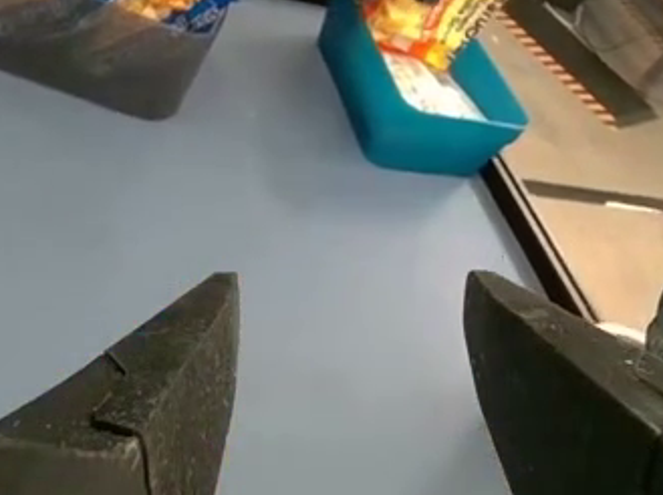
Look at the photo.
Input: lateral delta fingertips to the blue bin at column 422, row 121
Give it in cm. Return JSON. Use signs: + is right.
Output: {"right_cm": 7.3}
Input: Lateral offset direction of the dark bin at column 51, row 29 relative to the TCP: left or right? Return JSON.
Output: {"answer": "left"}
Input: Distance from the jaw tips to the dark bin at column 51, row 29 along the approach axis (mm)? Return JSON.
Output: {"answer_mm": 306}
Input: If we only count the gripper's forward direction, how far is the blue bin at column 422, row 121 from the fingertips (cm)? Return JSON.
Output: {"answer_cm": 36.4}
